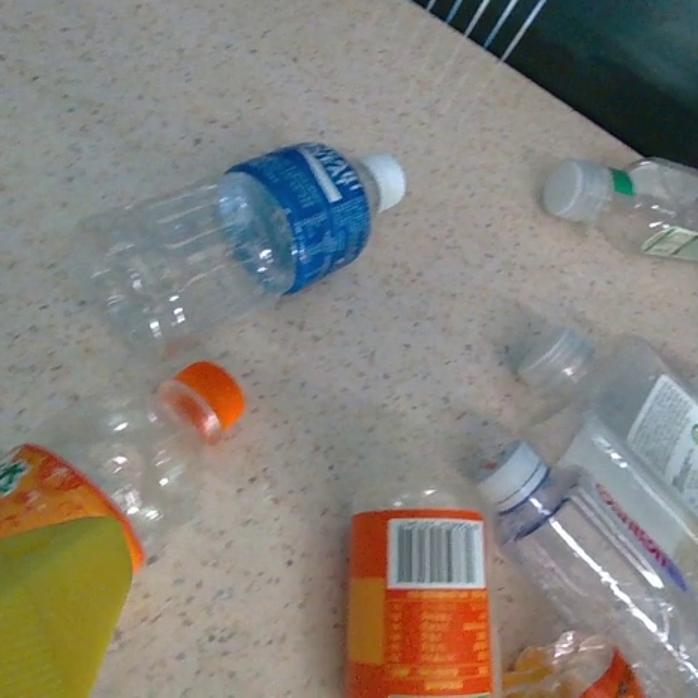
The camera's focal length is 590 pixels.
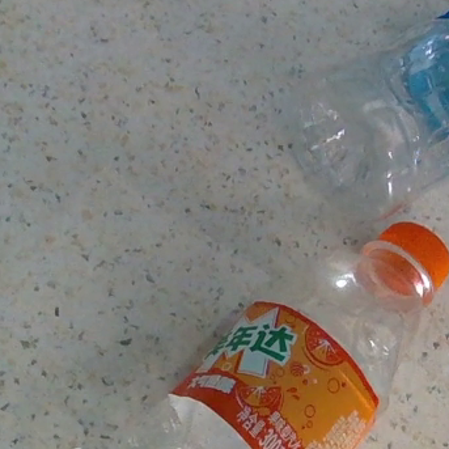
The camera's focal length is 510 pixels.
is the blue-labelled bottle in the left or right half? right
